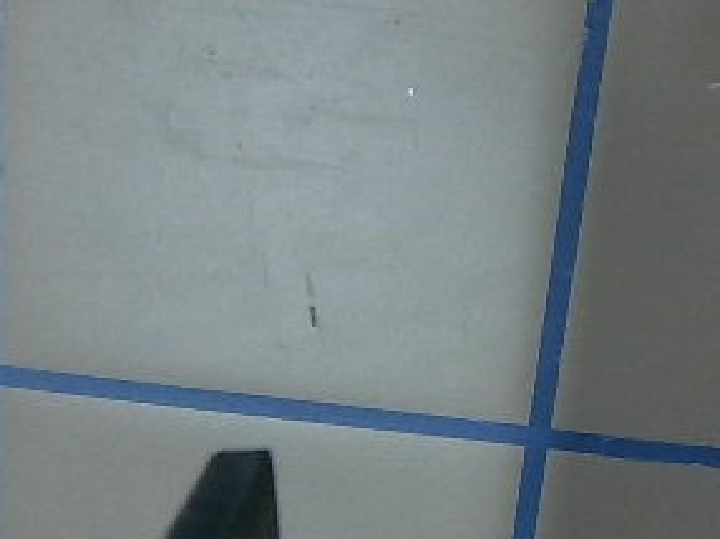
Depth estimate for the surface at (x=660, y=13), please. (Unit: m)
0.444m

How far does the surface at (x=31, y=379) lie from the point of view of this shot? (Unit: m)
0.542m

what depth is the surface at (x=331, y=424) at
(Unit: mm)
529mm

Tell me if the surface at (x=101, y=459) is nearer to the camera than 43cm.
no

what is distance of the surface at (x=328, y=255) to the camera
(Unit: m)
0.501m

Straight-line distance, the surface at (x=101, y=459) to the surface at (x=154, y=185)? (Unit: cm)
13.1cm

